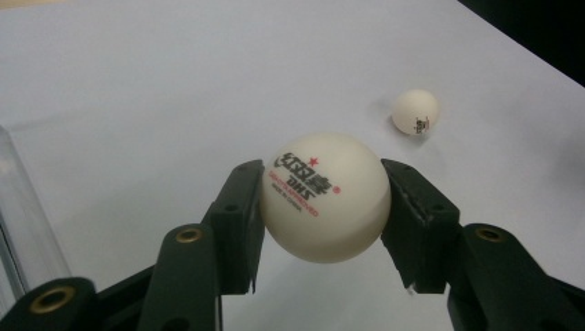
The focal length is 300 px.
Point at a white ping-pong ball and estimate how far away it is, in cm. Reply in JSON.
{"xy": [415, 112], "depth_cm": 25.0}
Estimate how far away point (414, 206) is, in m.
0.07
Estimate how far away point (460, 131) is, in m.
0.30
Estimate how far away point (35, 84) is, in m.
0.21
